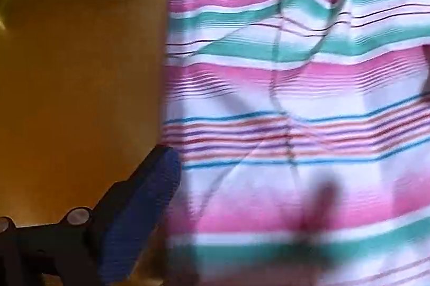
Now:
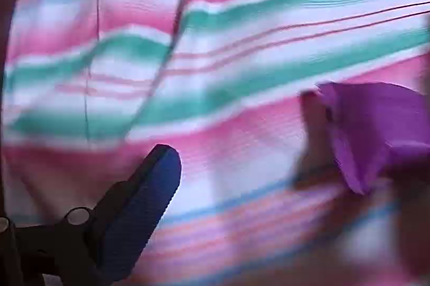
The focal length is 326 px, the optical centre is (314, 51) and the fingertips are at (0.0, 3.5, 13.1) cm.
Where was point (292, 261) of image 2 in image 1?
[422, 147]
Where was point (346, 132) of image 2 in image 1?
out of view
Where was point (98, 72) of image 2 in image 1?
[289, 17]
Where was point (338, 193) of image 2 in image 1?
out of view
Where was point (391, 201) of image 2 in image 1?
out of view
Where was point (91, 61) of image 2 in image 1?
[281, 10]
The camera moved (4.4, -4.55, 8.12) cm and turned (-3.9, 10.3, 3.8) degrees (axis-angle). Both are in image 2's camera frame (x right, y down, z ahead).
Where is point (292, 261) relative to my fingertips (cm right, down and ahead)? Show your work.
In image 1: (422, 147)
Lens distortion: too large to triangulate
Depth: about 11.8 cm
Right of the camera: about -1.0 cm
Down from the camera: about 9.0 cm
From the fingertips = (right, down, depth) - fingertips = (-1.0, 9.0, 11.8) - (0.0, 3.5, 13.1) = (-1.0, 5.5, -1.3) cm
Between the fingers? no
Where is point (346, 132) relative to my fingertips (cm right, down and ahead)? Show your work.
In image 1: out of view, so can't triangulate
Depth: about 13.2 cm
Right of the camera = (x - centre x) * depth / focal length = (346 - 314) * 13.2 / 326 = 1.3 cm
Down from the camera = (y - centre y) * depth / focal length = (132 - 51) * 13.2 / 326 = 3.3 cm
From the fingertips = (right, down, depth) - fingertips = (1.3, 3.3, 13.2) - (0.0, 3.5, 13.1) = (1.3, -0.2, 0.1) cm
Between the fingers? yes
